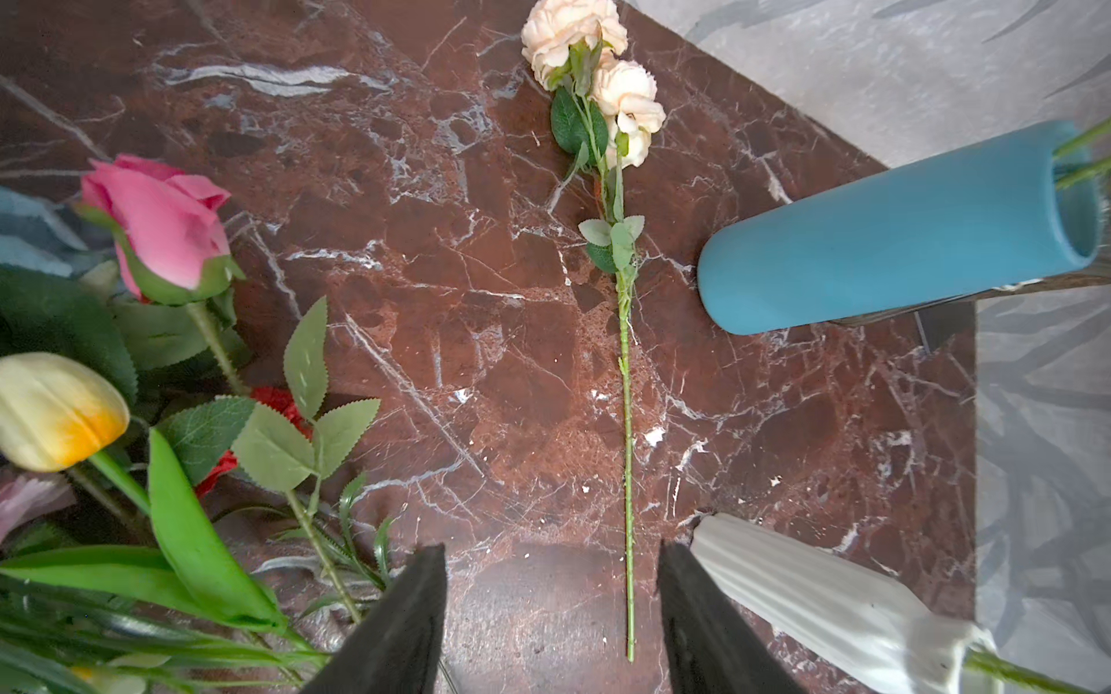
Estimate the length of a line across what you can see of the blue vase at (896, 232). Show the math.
Real size ≈ 8.1 cm
Endpoints: (883, 172), (912, 304)
Size in the image = √((912 − 883)² + (304 − 172)²) = 135 px
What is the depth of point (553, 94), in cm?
33.1
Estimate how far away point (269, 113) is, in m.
0.25
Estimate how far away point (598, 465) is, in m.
0.32
